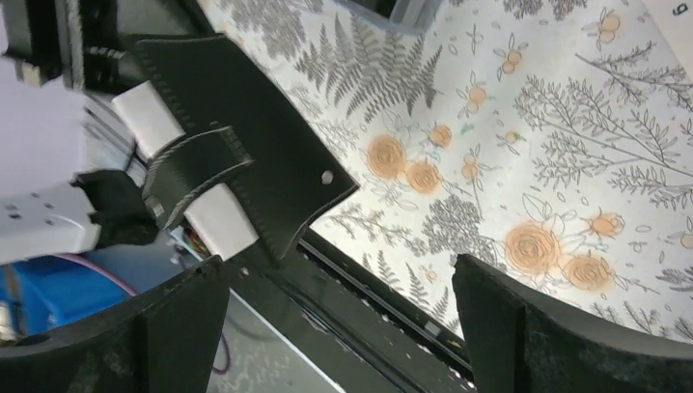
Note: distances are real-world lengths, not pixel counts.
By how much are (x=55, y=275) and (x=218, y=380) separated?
37.6 centimetres

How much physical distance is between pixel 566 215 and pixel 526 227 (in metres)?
0.03

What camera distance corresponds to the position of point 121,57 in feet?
0.67

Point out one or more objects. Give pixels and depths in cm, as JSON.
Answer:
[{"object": "holder", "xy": [259, 140], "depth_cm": 20.0}]

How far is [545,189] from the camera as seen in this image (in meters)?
0.31

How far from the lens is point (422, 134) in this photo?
0.36 metres

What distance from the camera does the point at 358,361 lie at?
0.45m

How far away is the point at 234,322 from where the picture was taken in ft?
1.88

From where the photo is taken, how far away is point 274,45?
1.450 feet

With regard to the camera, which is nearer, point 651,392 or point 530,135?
point 651,392

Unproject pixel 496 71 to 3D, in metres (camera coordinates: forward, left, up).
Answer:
(0.320, -0.114, 0.094)

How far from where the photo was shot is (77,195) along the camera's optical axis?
1.427 ft

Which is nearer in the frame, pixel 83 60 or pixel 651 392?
pixel 651 392

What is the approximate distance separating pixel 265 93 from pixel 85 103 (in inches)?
25.57

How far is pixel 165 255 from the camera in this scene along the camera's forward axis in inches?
25.36

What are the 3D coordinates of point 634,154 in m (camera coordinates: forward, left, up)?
(0.279, -0.192, 0.027)

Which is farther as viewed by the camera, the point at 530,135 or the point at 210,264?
the point at 530,135

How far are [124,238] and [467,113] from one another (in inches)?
15.39
